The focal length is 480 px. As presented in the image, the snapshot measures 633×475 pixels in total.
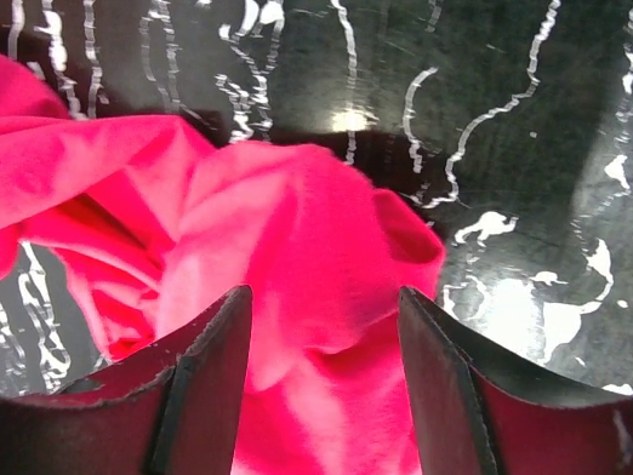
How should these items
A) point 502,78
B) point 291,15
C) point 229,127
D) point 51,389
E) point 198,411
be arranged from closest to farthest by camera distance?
point 198,411
point 502,78
point 291,15
point 229,127
point 51,389

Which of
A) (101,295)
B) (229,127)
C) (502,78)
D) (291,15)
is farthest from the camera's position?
(101,295)

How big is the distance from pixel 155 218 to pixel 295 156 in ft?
0.30

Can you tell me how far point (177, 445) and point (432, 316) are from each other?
2.53 inches

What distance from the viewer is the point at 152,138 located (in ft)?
0.70

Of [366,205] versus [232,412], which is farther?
[366,205]

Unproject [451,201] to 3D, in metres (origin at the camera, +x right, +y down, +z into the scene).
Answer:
(0.055, -0.014, 0.190)

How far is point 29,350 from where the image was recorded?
0.34 metres

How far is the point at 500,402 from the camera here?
0.209 feet

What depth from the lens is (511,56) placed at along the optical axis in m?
0.17

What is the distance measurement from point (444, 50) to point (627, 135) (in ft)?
0.23

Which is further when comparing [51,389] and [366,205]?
[51,389]

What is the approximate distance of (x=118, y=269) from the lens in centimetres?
23.8

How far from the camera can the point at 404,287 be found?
15.0 centimetres

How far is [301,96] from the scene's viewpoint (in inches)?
7.98

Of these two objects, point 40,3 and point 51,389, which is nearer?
point 40,3

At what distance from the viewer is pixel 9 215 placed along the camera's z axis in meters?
0.20

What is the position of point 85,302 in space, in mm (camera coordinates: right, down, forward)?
(-117, 33, 242)

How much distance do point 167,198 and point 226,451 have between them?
141 millimetres

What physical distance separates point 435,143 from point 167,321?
0.12 meters

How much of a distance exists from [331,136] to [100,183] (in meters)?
0.12

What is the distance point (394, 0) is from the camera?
0.18m

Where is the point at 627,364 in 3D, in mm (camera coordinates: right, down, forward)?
(122, 50, 181)
